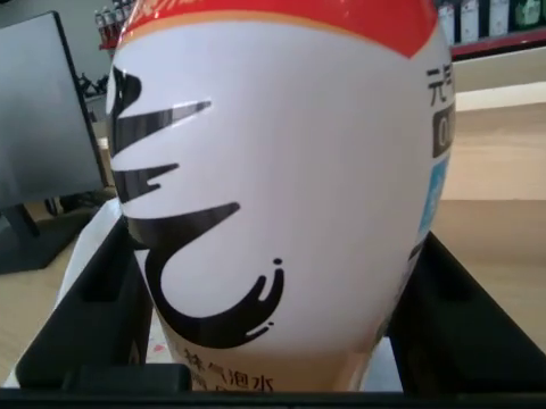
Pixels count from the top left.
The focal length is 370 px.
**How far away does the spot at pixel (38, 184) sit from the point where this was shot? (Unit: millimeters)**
The spot at pixel (38, 184) sits about 623 millimeters away.

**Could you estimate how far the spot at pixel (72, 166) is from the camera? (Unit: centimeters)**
The depth is 60.1 centimeters.

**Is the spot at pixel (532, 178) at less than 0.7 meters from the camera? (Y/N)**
Y

